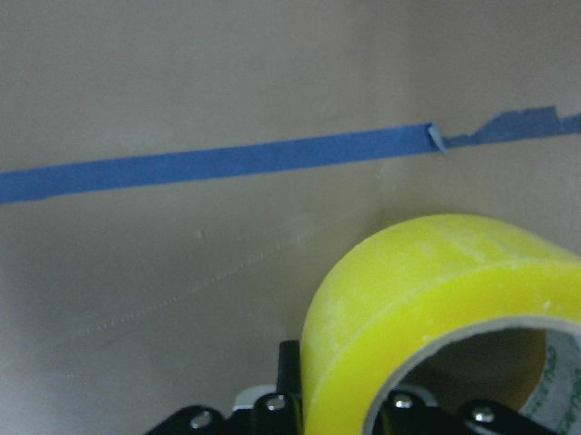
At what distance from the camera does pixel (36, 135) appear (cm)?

13.5

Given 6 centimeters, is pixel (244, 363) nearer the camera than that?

no

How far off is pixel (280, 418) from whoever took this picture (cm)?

10.4

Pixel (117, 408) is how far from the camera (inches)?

6.4

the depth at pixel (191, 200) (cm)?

14.3

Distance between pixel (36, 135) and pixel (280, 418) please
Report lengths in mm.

115

